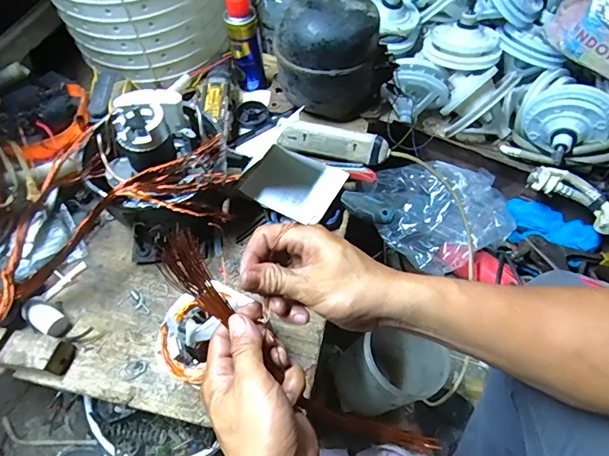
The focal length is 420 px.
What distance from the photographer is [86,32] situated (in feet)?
2.27

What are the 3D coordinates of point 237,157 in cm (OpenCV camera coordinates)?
(-10.7, -11.2, 67.6)

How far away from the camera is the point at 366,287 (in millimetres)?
331

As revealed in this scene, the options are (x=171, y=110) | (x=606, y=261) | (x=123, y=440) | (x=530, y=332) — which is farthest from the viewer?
(x=606, y=261)

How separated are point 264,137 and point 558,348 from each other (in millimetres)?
506

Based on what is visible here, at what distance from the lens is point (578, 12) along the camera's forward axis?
72.8 centimetres

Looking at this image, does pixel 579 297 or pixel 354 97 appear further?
pixel 354 97

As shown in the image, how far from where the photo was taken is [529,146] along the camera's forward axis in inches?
32.26

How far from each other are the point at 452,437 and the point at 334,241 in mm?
551

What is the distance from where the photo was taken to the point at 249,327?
0.34m

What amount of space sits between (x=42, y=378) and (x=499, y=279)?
68.6 centimetres

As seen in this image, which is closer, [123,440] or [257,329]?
[257,329]

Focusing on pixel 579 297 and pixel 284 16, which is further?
pixel 284 16

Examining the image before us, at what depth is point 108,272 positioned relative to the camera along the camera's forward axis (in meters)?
0.59

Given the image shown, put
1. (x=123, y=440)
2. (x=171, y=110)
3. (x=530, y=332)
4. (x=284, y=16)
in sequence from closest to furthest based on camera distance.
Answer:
(x=530, y=332) < (x=171, y=110) < (x=284, y=16) < (x=123, y=440)

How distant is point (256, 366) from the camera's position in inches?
12.00

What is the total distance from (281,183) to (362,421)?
462 mm

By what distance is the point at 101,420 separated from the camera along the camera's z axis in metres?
0.70

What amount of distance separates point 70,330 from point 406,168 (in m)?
0.60

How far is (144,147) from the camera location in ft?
1.62

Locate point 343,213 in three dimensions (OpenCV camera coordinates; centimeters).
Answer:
(5.8, -2.1, 63.3)

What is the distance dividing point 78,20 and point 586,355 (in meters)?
0.80

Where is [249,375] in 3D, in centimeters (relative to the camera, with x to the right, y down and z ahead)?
(-3.9, 10.4, 30.0)
